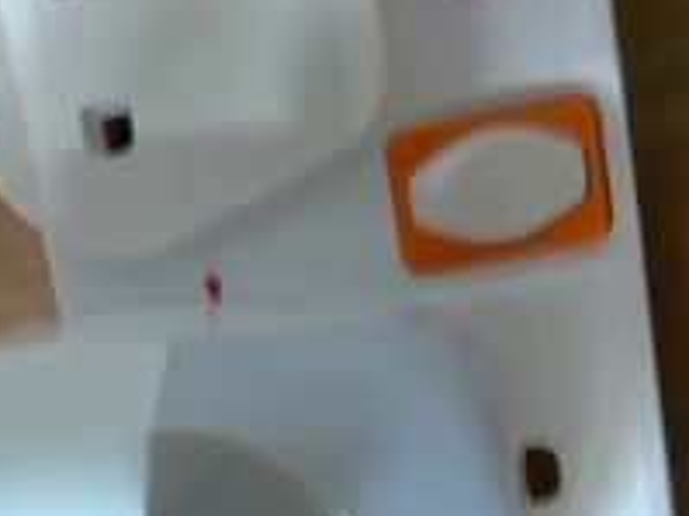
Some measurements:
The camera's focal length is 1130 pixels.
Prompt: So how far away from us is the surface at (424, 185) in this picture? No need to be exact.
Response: approx. 12 cm

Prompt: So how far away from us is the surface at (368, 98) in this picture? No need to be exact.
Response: approx. 12 cm

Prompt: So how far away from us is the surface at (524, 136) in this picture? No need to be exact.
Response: approx. 12 cm

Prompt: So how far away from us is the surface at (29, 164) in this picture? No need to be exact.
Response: approx. 13 cm

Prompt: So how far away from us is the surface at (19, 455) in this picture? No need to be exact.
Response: approx. 10 cm

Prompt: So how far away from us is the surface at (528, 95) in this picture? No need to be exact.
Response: approx. 12 cm

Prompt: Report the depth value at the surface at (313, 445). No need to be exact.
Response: approx. 10 cm

